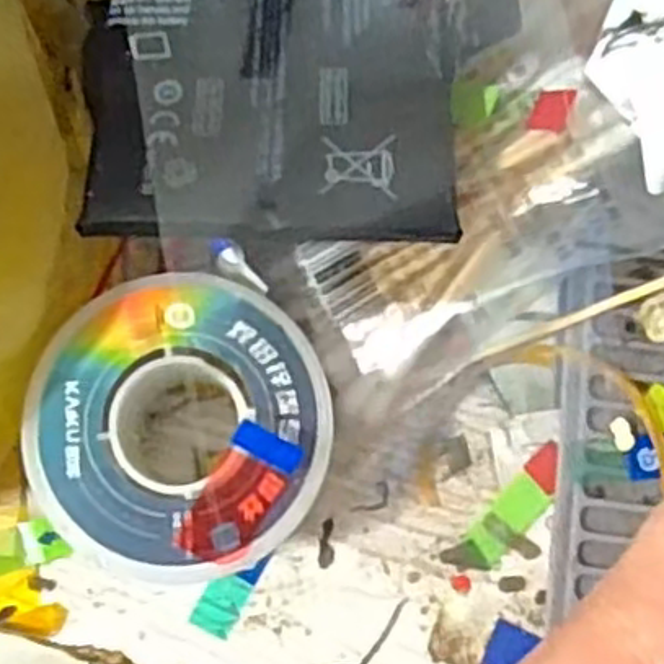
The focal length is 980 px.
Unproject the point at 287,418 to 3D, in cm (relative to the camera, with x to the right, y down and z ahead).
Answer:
(-0.8, 1.5, 17.6)

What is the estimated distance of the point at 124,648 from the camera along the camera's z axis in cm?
19.6

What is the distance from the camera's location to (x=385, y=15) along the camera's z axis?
0.614 feet

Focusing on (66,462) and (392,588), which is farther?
(392,588)

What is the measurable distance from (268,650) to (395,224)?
8.9 centimetres

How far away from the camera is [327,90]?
0.18m

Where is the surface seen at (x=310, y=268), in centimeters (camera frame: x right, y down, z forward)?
(-0.4, -1.3, 19.3)

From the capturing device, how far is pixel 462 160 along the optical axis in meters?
0.19

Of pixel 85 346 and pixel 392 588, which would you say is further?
pixel 392 588

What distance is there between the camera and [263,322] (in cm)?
17.9

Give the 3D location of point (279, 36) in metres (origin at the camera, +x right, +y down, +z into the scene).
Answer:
(-0.010, -0.056, 0.185)

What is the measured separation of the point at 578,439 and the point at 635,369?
0.02m

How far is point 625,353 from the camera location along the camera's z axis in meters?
0.20

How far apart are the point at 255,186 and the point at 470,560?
3.49 inches

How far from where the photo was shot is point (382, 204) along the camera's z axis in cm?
17.1

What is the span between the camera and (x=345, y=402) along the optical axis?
0.640 feet

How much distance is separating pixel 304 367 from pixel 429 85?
0.06 m

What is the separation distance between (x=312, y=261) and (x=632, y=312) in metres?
0.07

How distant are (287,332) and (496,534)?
0.208 ft

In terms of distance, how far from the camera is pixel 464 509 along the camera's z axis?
0.674 feet

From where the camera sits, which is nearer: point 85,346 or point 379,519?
point 85,346
